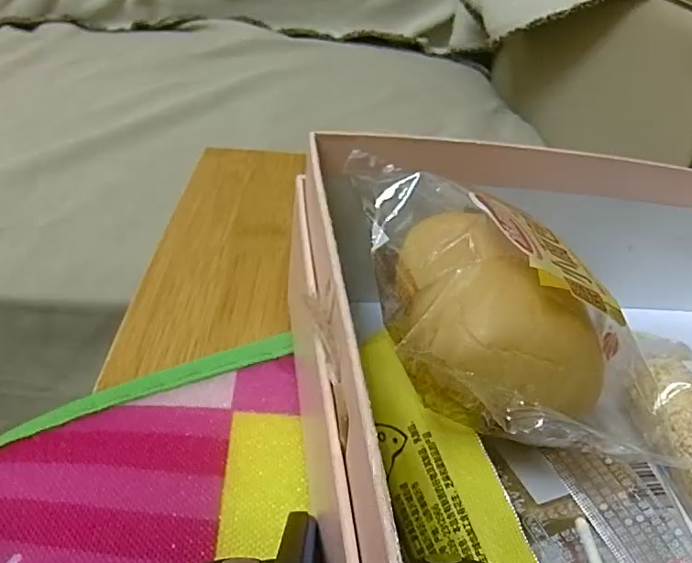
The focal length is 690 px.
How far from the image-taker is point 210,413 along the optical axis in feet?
0.65

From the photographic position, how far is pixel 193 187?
343mm

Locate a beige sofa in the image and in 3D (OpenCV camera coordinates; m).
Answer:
[11, 148], at (-0.273, -0.117, 0.517)

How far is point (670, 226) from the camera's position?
0.24 m

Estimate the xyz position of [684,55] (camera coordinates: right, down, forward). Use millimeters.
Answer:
(213, -149, 385)

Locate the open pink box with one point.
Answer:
(515, 152)

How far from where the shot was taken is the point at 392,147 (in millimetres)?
217

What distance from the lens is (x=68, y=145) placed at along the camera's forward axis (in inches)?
20.69

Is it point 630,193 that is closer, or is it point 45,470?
point 45,470

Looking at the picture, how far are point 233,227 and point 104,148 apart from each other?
277 mm

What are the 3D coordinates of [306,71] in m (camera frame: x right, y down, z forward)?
(-0.042, -0.232, 0.740)

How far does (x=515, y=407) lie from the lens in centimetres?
16.4

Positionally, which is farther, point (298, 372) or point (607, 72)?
point (607, 72)

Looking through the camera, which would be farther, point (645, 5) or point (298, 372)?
point (645, 5)

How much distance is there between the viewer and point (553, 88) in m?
0.62

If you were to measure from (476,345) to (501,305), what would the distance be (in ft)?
0.04

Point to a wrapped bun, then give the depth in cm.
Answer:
(498,331), 16.0 cm

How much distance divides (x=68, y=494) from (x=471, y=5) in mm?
779

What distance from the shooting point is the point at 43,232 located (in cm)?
44.2

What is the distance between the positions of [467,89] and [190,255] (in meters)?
0.57
